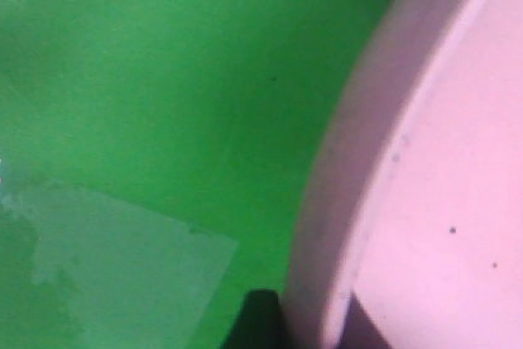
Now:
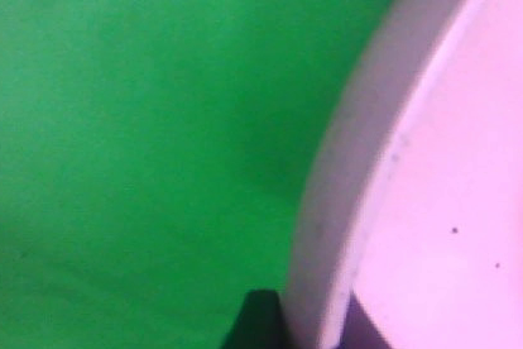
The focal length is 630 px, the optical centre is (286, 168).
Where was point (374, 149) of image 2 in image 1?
moved
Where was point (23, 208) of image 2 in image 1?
hidden
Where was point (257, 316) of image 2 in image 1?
on the gripper
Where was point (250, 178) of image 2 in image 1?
out of view
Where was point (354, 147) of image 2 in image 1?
moved
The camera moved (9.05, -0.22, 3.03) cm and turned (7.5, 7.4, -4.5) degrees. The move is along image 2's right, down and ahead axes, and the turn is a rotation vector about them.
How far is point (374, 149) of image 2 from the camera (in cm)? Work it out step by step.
In image 1: it moved, so can't triangulate
Depth by eye ≈ 8.4 cm
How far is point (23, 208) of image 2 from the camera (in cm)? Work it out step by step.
In image 1: hidden, so can't triangulate
Depth by eye ≈ 20.0 cm
